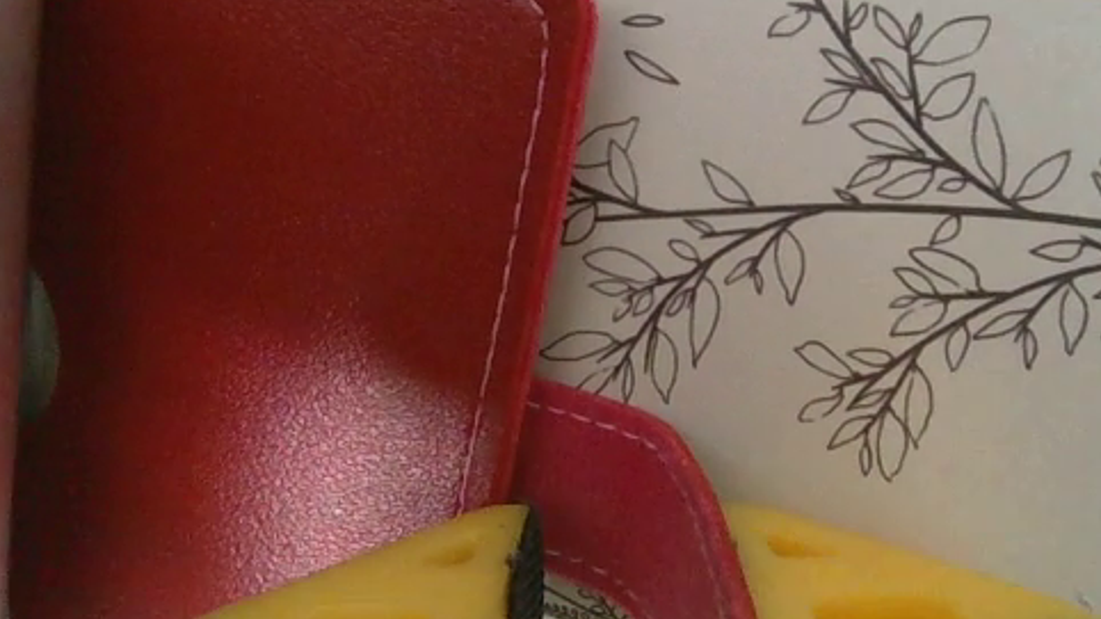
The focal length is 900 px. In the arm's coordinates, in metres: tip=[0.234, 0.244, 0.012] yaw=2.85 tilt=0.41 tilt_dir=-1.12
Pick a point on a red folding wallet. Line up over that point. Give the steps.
Red folding wallet: at (307, 135)
Where the gripper would land: (621, 542)
Gap right in the picture ≈ -0.028 m
Gap up in the picture ≈ 0.044 m
Picture right, in the arm's axes = (cos(yaw), sin(yaw)) = (cos(2.85), sin(2.85)) = (-0.958, 0.287)
Picture up, in the arm's axes = (-sin(yaw), cos(yaw)) = (-0.287, -0.958)
Move = gap right × picture right + gap up × picture up = -0.028 × (-0.958, 0.287) + 0.044 × (-0.287, -0.958) = (0.014, -0.050) m
New position = tip + move = (0.234, 0.244) + (0.014, -0.050) = (0.248, 0.194) m
Distance to move = √(0.014² + (-0.050)²) = 0.052 m
Lined up before the move (within 0.02 m)? 0.052 ≥ 0.02, so no
